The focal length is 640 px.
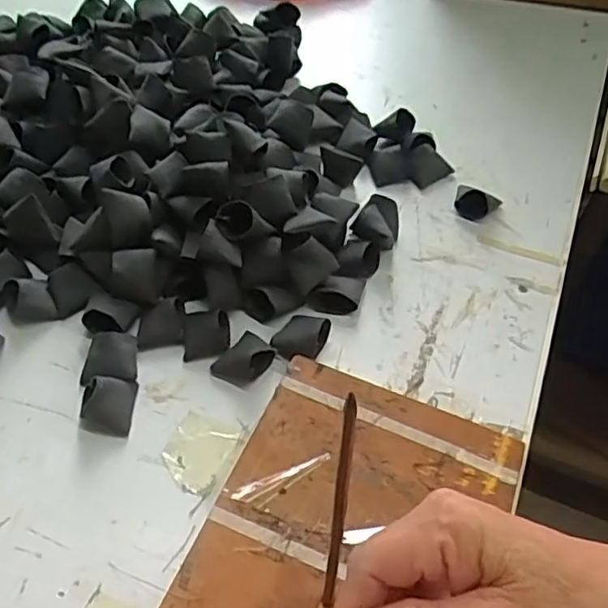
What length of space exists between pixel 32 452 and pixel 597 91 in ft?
2.51

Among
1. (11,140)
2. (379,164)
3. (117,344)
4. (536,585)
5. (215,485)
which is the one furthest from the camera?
(379,164)

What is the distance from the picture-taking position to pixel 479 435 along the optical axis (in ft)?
1.50

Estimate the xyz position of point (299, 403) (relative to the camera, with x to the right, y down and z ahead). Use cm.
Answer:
(-0.3, 7.2, 46.7)

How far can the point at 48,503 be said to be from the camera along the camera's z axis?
0.43m

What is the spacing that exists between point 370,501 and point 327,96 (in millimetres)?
438

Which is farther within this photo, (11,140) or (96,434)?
(11,140)

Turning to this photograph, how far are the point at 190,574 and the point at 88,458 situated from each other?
0.380ft

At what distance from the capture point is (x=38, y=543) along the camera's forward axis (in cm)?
40.9

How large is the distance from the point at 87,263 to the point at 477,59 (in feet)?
1.82

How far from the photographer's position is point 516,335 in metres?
0.53

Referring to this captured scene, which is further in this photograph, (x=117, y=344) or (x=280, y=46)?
(x=280, y=46)

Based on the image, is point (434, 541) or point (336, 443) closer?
point (434, 541)

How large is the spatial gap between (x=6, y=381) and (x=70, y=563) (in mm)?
154

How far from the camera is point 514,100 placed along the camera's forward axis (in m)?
0.82

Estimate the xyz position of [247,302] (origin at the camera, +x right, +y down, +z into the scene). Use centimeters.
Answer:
(-4.6, -0.1, 52.4)

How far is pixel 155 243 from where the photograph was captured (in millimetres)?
517

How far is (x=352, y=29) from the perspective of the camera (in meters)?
0.81

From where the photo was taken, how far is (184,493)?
0.43m

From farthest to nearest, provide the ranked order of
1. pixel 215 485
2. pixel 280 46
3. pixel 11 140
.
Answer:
pixel 280 46, pixel 11 140, pixel 215 485

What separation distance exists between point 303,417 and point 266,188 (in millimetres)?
193

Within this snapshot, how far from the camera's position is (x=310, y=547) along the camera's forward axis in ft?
1.32

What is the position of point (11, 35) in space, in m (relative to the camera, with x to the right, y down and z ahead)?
(-0.329, -0.302, 0.723)
